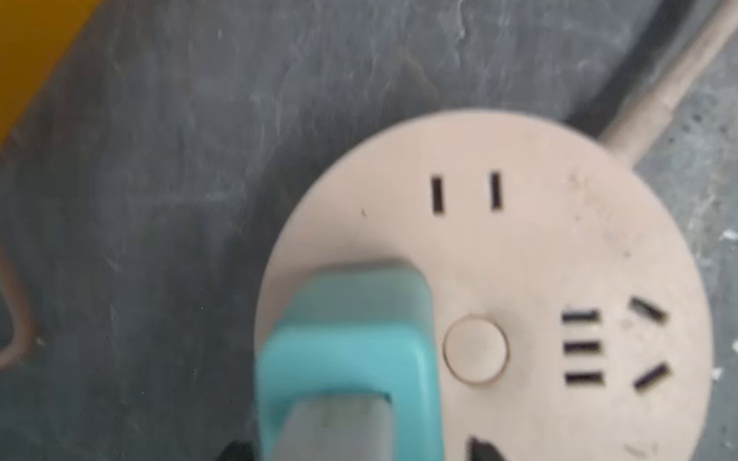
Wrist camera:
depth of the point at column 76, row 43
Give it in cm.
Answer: About 14.1cm.
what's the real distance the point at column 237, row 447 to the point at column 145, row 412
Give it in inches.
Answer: About 2.9in.
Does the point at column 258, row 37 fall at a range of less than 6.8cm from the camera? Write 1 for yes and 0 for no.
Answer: 0
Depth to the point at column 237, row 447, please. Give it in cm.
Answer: About 9.4cm.
